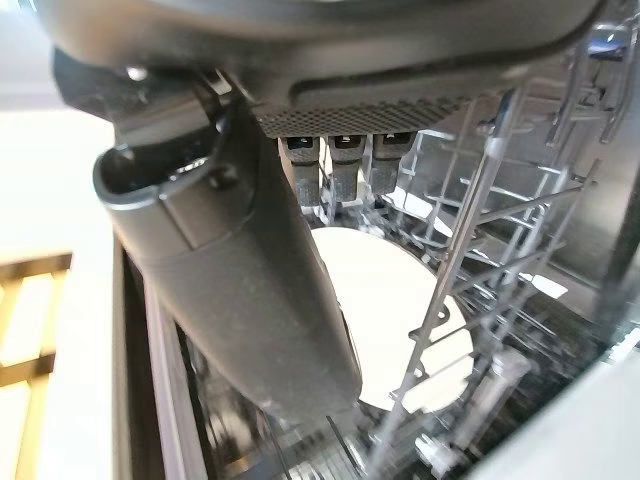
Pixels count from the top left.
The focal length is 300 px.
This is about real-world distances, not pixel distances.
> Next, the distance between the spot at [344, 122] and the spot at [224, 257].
1.9 in
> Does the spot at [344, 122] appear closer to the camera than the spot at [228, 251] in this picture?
no
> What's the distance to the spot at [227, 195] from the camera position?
2.0 in
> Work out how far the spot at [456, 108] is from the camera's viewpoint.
2.6 in
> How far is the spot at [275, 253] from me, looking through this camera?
2.4 in
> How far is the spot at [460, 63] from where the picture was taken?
1.9 in
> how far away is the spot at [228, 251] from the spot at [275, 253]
0.4 in
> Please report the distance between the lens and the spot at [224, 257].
2.2 in
